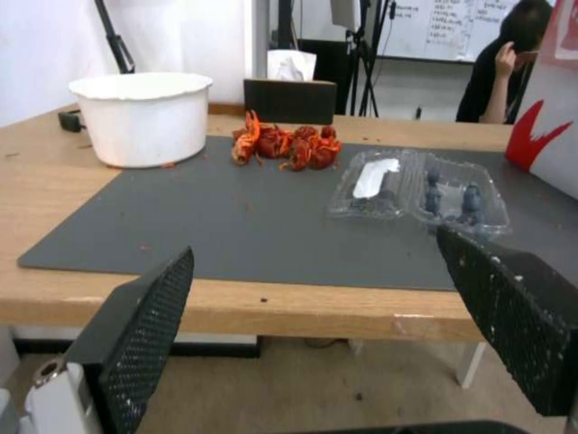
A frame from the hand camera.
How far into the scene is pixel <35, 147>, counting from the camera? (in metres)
0.525
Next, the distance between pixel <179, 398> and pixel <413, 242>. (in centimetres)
102.9
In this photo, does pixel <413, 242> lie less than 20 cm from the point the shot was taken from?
no
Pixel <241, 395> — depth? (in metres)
1.088
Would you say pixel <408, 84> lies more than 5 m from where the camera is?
no
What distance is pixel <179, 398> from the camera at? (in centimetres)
107.1
